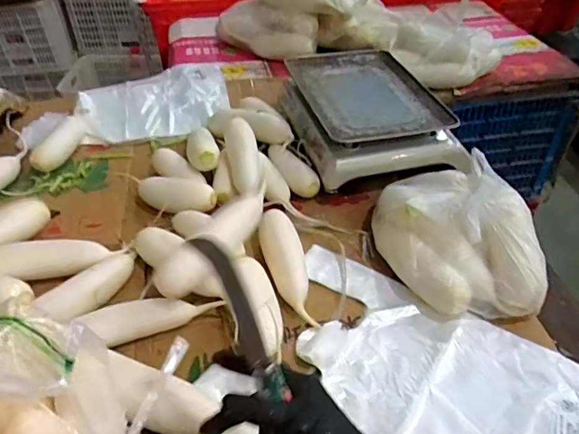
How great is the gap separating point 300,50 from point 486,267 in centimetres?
84.4

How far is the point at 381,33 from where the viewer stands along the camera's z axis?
1.280m

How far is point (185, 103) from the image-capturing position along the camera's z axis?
107.8 cm

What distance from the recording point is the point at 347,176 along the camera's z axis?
82.0cm

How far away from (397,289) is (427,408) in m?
0.178

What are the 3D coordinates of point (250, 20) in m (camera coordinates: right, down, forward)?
(-0.104, -0.526, 1.295)

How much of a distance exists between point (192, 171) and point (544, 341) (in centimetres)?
62.4

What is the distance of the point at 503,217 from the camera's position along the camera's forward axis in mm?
656

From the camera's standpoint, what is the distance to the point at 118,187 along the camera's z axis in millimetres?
903

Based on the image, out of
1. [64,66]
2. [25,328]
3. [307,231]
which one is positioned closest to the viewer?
[25,328]

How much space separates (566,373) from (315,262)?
35.8 cm

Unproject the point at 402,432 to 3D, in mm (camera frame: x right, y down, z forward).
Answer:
(126, 241, 524)

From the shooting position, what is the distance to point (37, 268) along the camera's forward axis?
68.1 cm

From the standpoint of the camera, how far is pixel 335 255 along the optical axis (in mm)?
729

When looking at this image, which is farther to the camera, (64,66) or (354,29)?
(64,66)

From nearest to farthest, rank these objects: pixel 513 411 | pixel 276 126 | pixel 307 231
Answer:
pixel 513 411
pixel 307 231
pixel 276 126

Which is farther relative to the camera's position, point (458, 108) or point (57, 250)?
point (458, 108)

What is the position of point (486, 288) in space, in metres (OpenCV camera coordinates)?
(0.267, 0.097, 0.635)

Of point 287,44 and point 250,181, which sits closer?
point 250,181

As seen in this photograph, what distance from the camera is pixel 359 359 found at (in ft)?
1.943

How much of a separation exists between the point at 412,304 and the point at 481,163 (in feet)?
0.766

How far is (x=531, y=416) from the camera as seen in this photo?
52.1 cm

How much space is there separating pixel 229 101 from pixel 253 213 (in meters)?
0.494
